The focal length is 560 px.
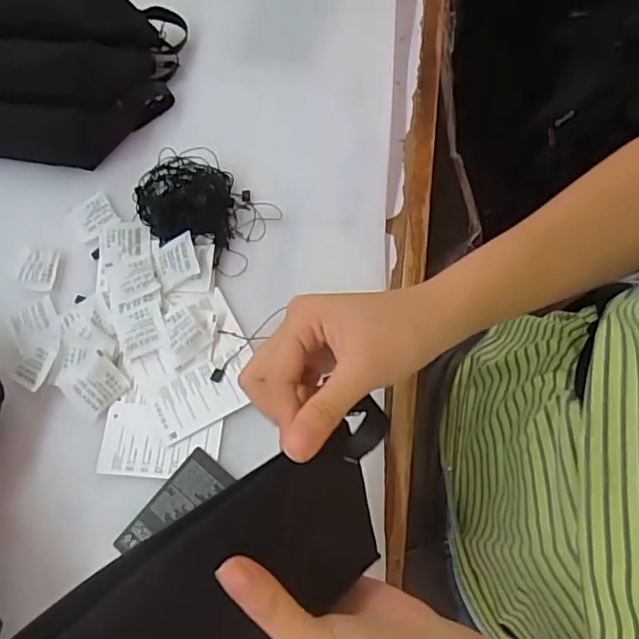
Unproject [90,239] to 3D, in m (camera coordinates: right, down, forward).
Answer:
(-0.195, -0.067, 0.471)

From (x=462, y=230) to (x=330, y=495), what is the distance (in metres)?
0.479

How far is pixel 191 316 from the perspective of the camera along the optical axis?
1.414ft

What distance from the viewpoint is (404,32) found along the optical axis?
22.06 inches

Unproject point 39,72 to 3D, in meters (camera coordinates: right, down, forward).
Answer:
(-0.234, -0.204, 0.471)

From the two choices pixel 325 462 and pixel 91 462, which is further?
pixel 91 462

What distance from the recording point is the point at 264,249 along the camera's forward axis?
46.8cm

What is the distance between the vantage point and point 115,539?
37.8 centimetres

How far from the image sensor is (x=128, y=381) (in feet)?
1.386

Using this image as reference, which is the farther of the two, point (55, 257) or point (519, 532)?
point (55, 257)

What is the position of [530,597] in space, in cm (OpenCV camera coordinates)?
(12.6, 16.8, 33.3)

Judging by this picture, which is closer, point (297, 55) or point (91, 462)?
point (91, 462)

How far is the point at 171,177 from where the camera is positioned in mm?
470

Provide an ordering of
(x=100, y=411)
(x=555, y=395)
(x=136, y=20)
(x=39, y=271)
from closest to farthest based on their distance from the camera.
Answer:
1. (x=555, y=395)
2. (x=100, y=411)
3. (x=39, y=271)
4. (x=136, y=20)

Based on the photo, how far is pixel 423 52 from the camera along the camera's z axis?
561 millimetres

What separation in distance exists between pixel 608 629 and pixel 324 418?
0.576 ft

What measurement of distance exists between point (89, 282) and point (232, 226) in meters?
0.128

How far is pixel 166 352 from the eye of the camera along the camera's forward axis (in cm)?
42.7

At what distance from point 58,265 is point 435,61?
0.391 metres

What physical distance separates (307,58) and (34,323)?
14.03 inches

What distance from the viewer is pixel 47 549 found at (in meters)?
0.372

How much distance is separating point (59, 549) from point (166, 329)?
174 mm

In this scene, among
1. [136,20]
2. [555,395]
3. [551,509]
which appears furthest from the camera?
[136,20]
